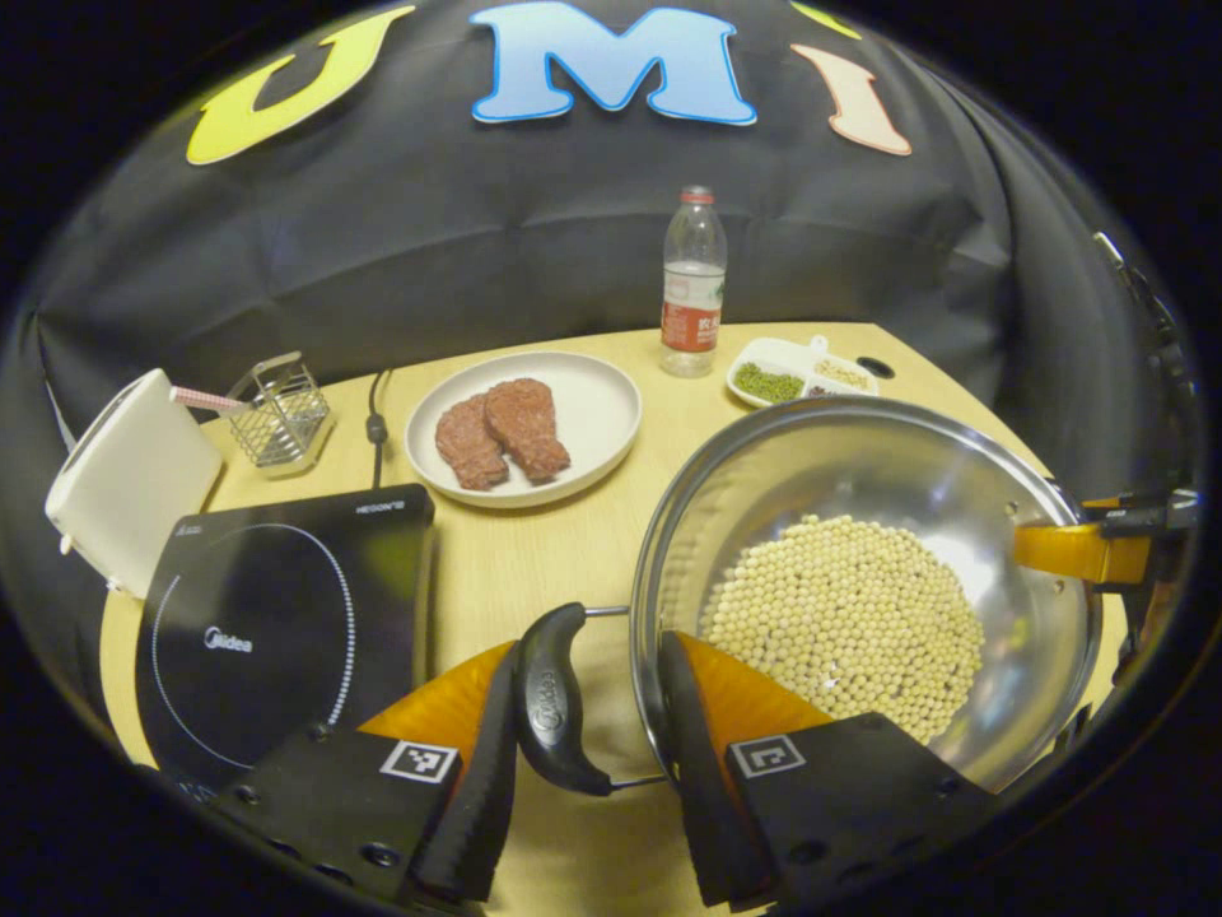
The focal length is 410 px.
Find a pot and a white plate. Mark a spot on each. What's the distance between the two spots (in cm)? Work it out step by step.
Pot: at (872, 460), depth ≈ 21.7 cm
White plate: at (595, 396), depth ≈ 39.2 cm
Difference in the image plane ≈ 19.1 cm
Depth difference = 39.2 - 21.7 = 17.5 cm
Straight-line distance = √(difference in the image plane² + depth difference²) = √(19.1² + 17.5²) = 25.9 cm
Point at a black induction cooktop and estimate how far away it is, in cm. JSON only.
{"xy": [289, 583], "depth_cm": 19.5}
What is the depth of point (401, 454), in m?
0.362
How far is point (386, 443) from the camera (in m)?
0.376
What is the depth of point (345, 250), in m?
0.359
